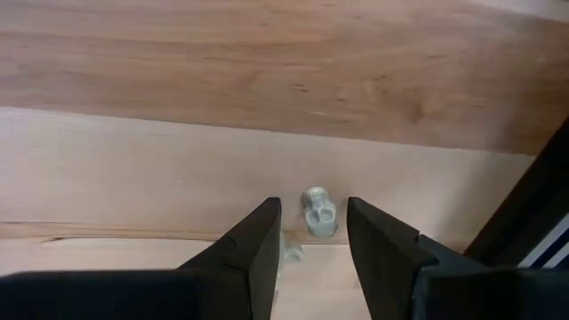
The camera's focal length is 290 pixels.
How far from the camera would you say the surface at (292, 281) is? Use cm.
13.6 centimeters
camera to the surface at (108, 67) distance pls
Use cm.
7.3 centimeters
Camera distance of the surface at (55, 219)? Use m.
0.099 meters
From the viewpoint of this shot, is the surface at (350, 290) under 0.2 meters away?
yes
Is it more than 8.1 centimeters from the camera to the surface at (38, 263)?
yes
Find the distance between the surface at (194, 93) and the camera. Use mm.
79 millimeters
